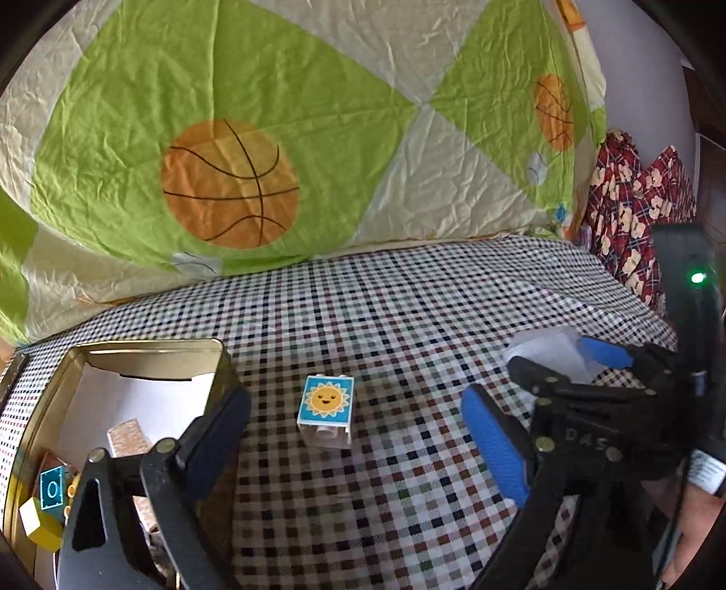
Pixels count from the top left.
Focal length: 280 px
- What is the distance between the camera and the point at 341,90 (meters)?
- Roughly 0.235 meters
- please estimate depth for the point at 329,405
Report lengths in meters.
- Roughly 0.159 meters
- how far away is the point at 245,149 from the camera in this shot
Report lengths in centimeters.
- Roughly 24.1 centimeters
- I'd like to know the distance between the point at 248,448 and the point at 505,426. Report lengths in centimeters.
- Roughly 16.0 centimeters
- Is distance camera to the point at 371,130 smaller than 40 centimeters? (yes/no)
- Yes
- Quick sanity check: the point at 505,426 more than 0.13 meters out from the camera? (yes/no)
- No
